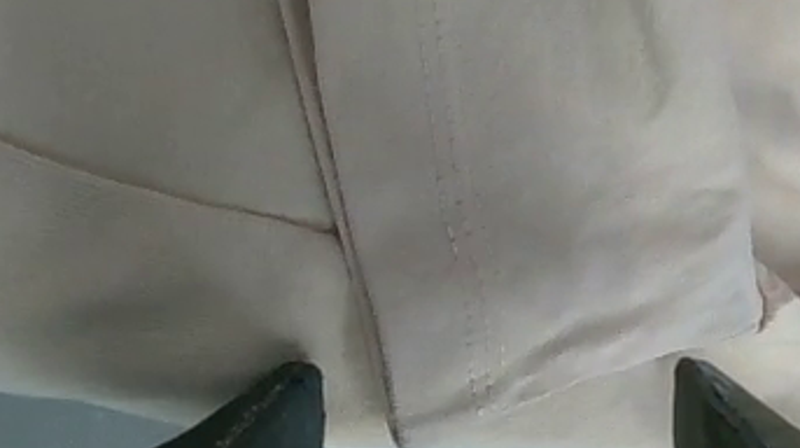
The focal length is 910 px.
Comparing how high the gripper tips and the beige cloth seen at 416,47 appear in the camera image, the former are lower.
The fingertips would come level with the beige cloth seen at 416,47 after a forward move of 3.7 cm.
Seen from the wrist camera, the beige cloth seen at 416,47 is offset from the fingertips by 1.3 cm to the left.
